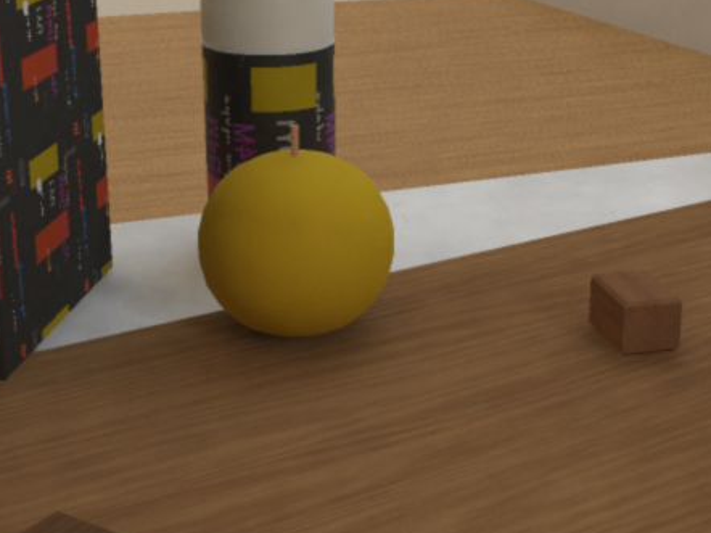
what depth is the bottle at x=266, y=33 at
Use m.
Answer:
The bottle at x=266, y=33 lies at roughly 0.503 m from the camera.
what depth is the point at x=21, y=491 at
Use m.
Answer:
The point at x=21, y=491 lies at roughly 0.376 m from the camera.
what depth is the point at x=237, y=90 at
Use m.
Answer:
The point at x=237, y=90 lies at roughly 0.512 m from the camera.
what depth is the point at x=624, y=334 at
Use m.
Answer:
The point at x=624, y=334 lies at roughly 0.448 m from the camera.
what depth is the point at x=219, y=285 at
Use m.
Answer:
The point at x=219, y=285 lies at roughly 0.450 m from the camera.
what depth is the point at x=354, y=171 at
Use m.
Answer:
The point at x=354, y=171 lies at roughly 0.457 m from the camera.
